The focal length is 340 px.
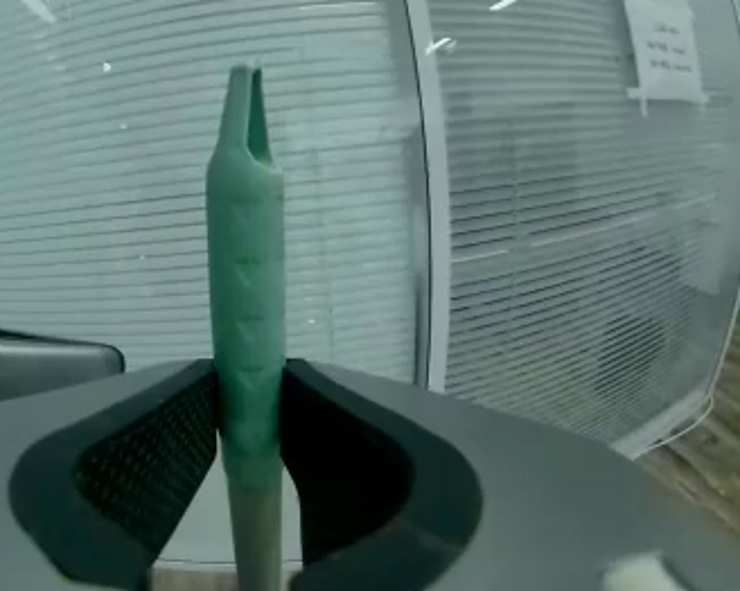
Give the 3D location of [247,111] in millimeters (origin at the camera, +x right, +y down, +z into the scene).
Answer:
(-30, -46, 74)

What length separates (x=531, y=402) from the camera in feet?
2.71

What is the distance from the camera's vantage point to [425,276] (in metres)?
0.61

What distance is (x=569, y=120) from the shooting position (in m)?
0.58

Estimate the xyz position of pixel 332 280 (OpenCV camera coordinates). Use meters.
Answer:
(-0.060, -0.023, 0.569)

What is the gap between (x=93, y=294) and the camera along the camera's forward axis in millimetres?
455

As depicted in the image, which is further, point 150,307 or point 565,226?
point 565,226

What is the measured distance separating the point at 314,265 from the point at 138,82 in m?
0.40

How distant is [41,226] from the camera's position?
1.256ft

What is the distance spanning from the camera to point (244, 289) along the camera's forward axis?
8.8 centimetres

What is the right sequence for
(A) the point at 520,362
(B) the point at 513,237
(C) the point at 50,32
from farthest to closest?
(A) the point at 520,362, (B) the point at 513,237, (C) the point at 50,32

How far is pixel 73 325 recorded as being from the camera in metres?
0.46

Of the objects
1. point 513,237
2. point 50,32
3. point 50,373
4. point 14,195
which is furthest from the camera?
point 513,237

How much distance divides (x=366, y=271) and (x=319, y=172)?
0.599 feet

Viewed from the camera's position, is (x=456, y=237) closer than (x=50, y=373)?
No

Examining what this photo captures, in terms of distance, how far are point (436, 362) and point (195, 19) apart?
693 mm

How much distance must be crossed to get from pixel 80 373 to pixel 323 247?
1.461 feet

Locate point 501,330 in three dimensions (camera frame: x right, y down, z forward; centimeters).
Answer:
(25.7, 7.3, 70.8)

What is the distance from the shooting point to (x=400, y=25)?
43.9cm

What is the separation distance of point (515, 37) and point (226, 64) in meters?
0.49

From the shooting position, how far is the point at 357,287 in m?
0.59

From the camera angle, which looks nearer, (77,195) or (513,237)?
(77,195)

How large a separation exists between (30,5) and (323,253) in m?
0.66
